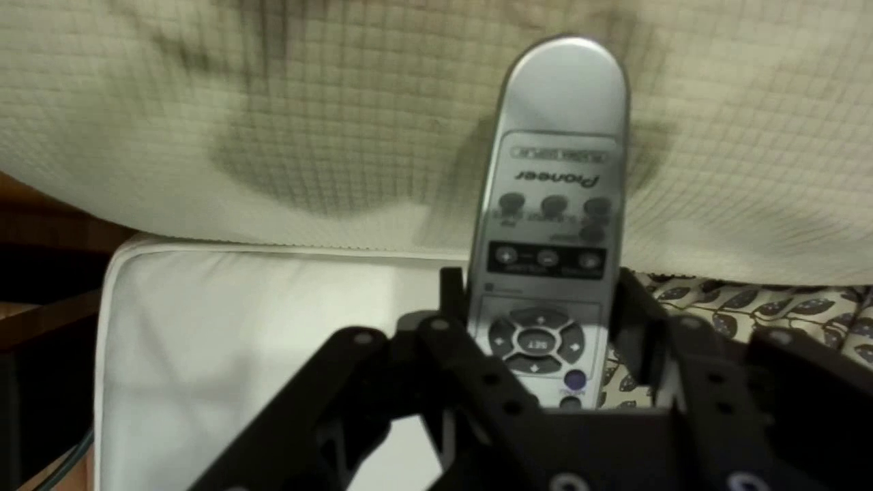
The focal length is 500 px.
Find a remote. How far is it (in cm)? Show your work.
Position in the image: (547, 243)
Opposite edges: (480, 210), (621, 231)
Size in the image = √((621 − 480)² + (231 − 210)²) = 143 px
True size ≈ 4.2 cm
Distance = focal length × true size / size in the image = 500 × 4.2 / 143 = 14.7 cm
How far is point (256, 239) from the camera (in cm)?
33.0
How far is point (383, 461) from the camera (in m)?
0.364
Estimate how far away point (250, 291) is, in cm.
34.8
